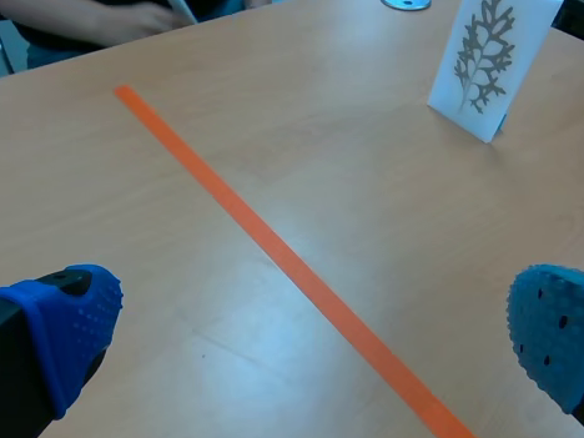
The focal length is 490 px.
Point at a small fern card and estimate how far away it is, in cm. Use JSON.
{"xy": [503, 20], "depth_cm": 44.8}
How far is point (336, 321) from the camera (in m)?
0.365
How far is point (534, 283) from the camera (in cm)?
10.0
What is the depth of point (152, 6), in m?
0.763
